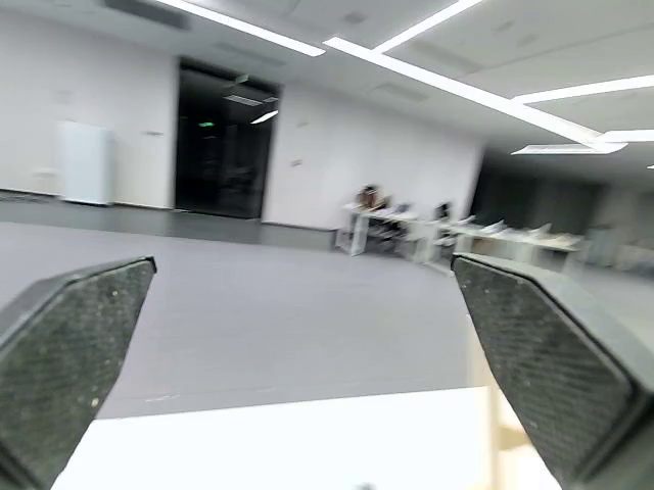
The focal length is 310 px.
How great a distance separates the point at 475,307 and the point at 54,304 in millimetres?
109

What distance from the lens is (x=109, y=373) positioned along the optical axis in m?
0.084

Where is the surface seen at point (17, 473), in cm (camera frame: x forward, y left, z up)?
(6.3, 6.5, -4.6)

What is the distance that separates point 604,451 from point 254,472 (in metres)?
0.381

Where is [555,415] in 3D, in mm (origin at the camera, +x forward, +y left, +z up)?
(72, -54, -37)

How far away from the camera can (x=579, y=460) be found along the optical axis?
0.222 feet

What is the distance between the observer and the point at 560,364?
69mm

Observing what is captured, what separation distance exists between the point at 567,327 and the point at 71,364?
0.112 metres

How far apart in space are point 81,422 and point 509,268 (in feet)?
0.379

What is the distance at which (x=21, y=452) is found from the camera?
0.064 m

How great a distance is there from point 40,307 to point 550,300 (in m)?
0.111

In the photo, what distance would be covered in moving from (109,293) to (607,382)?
116mm

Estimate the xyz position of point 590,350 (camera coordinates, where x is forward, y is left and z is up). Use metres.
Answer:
(0.063, -0.054, -0.019)

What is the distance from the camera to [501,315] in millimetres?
83

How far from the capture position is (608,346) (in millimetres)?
61

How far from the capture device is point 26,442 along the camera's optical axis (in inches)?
2.55

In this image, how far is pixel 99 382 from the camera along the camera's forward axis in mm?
81

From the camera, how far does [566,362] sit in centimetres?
6.7
